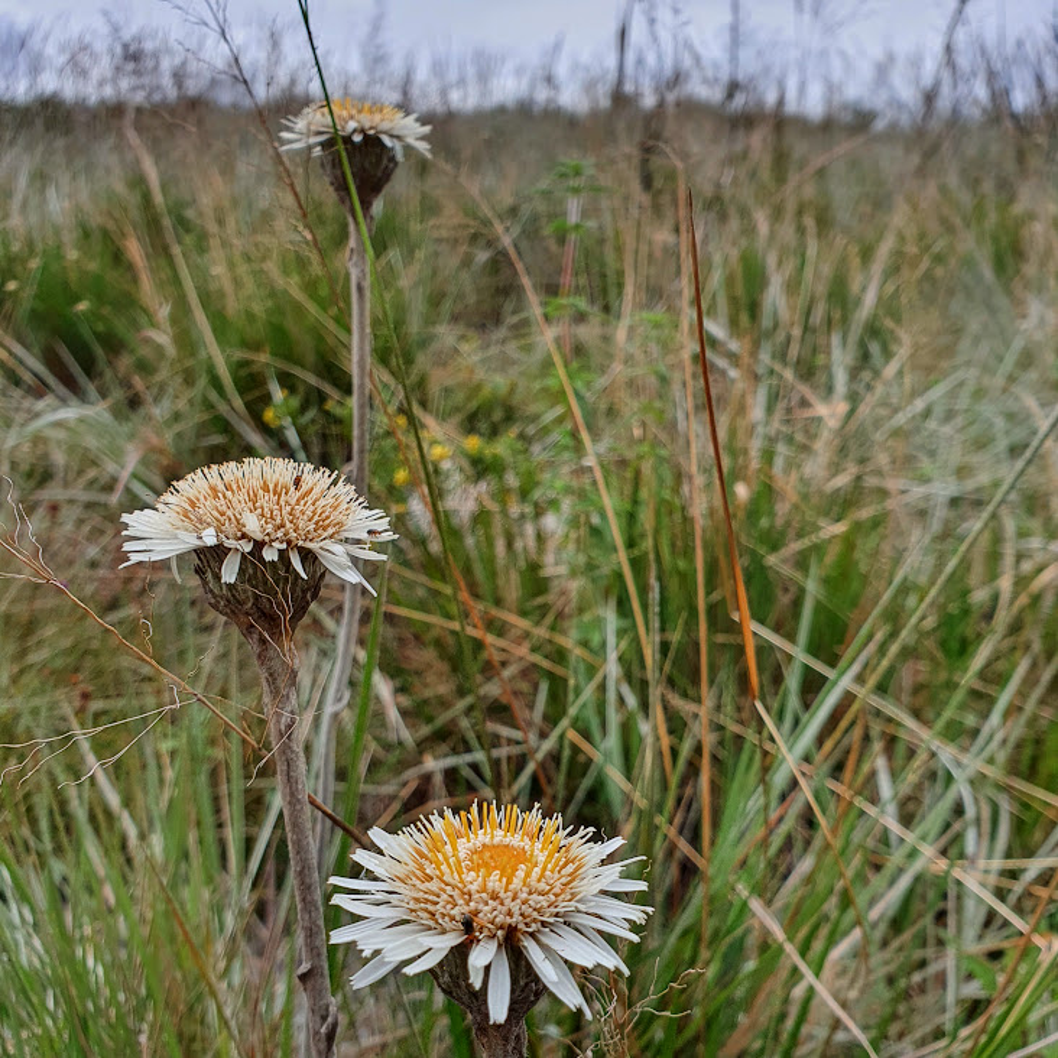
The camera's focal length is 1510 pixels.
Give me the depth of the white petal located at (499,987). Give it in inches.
About 10.7 inches.
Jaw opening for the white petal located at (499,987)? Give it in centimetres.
About 0.4 centimetres.
